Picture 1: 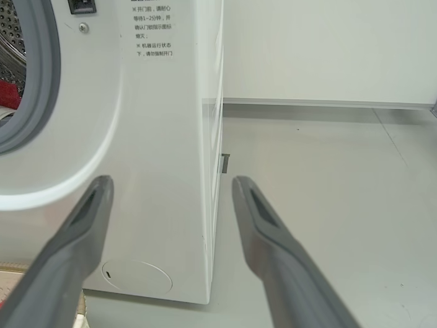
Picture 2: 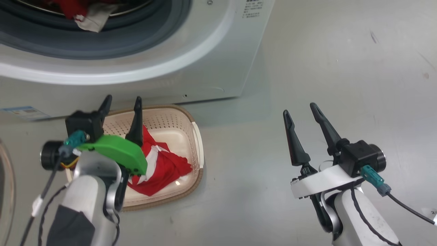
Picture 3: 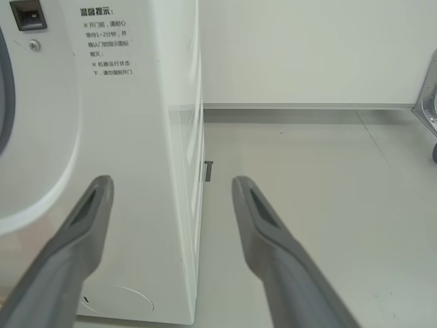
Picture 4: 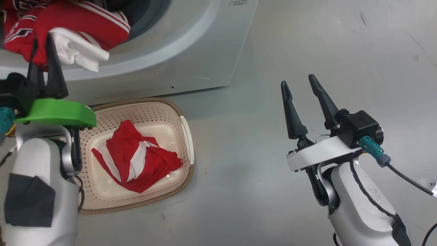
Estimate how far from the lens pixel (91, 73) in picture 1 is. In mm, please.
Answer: roughly 250 millimeters
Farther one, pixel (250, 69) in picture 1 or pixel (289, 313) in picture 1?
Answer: pixel (250, 69) in picture 1
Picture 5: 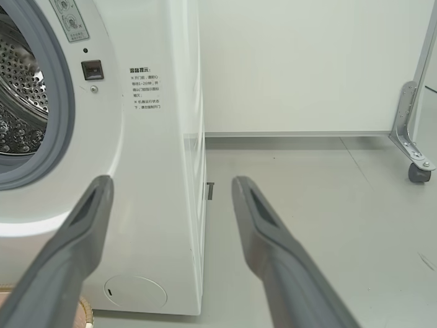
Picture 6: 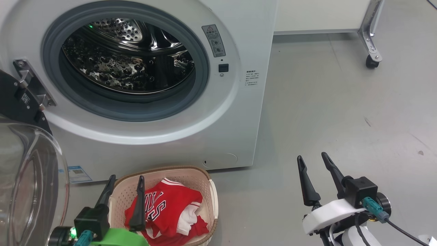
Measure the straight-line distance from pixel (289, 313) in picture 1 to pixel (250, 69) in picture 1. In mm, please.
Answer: roughly 827 millimeters
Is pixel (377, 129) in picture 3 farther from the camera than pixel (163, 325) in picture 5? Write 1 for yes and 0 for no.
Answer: 1
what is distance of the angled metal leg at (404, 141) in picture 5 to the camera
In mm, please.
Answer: roughly 975 millimeters
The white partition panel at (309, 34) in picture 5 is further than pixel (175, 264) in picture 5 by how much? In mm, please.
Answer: roughly 374 millimeters
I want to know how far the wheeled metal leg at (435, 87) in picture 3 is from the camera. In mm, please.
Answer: roughly 826 millimeters
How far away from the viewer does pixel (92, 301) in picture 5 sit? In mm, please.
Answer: roughly 501 millimeters
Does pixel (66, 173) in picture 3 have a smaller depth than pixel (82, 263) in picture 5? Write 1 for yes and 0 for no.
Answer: 0
